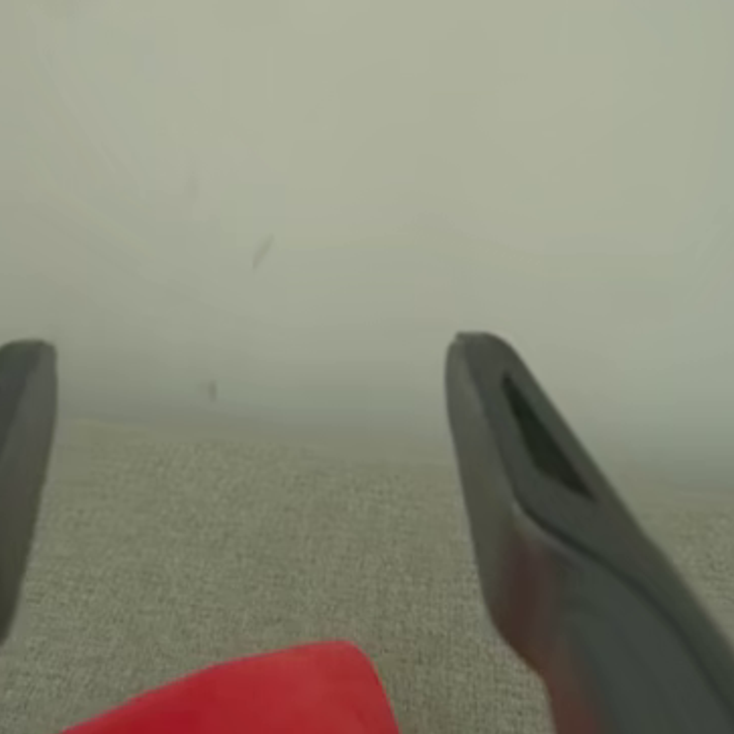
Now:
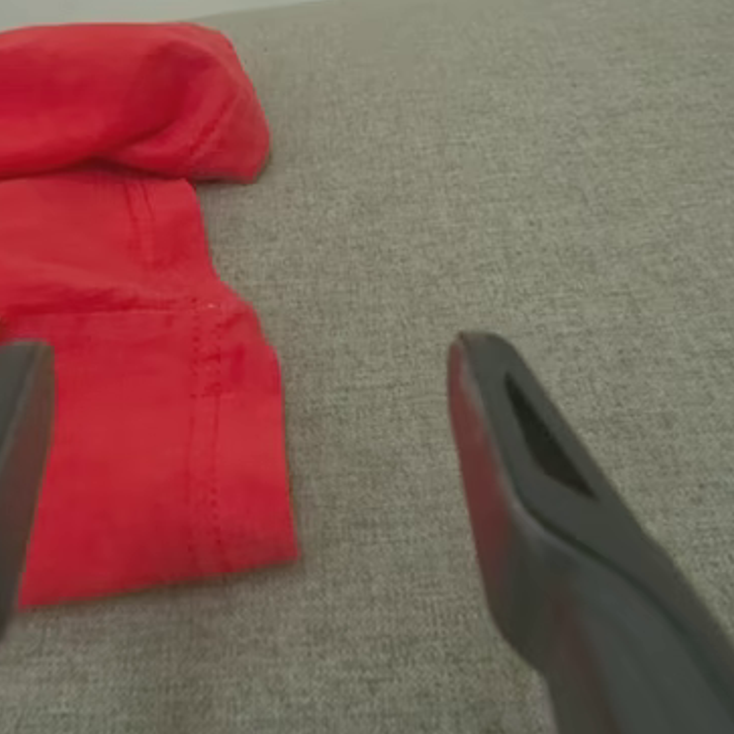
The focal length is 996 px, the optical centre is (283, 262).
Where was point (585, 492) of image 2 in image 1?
on the gripper
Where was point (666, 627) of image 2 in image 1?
on the gripper
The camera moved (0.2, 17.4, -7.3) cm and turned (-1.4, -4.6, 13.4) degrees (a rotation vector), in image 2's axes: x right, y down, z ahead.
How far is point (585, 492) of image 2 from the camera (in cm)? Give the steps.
Match in image 1: it moves with the camera, so can't triangulate
Depth by eye ≈ 8.8 cm
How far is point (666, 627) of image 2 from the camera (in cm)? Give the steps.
Match in image 1: it moves with the camera, so can't triangulate
Depth by eye ≈ 7.2 cm
